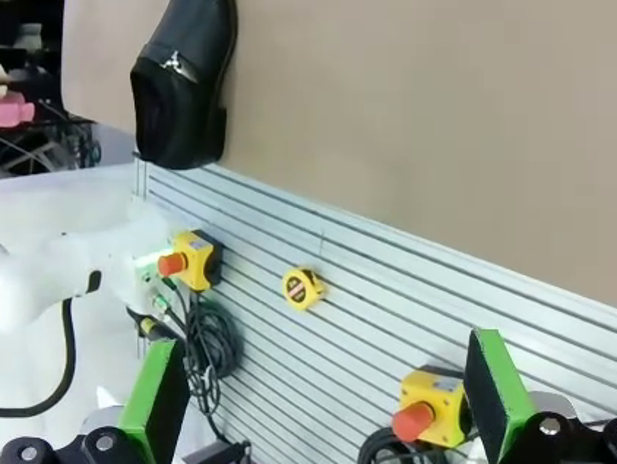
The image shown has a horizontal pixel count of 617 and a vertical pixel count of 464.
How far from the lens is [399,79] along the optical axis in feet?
1.463

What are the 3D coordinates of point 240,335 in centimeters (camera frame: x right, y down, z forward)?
(-12.0, 18.4, 91.9)

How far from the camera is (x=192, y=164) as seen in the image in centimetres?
61.0

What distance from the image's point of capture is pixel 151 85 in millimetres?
561

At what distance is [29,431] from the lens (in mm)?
1826

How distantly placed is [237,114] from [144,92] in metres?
0.112

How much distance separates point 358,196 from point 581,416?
35.1cm

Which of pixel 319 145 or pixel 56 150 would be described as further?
pixel 56 150

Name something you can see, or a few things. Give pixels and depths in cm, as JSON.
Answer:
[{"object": "loose shoe", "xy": [187, 54], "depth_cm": 55.4}]

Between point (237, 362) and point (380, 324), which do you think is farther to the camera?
point (237, 362)

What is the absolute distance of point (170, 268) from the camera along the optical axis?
0.858m

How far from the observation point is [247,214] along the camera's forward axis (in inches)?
33.08

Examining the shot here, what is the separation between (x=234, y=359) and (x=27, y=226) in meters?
1.308

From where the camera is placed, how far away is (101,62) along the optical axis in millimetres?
818

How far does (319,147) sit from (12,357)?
176.9 centimetres

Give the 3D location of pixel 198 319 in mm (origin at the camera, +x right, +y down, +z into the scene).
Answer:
(-201, 162, 948)

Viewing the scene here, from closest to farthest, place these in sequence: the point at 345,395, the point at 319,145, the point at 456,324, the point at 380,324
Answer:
the point at 319,145 → the point at 456,324 → the point at 380,324 → the point at 345,395

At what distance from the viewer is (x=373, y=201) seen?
495mm
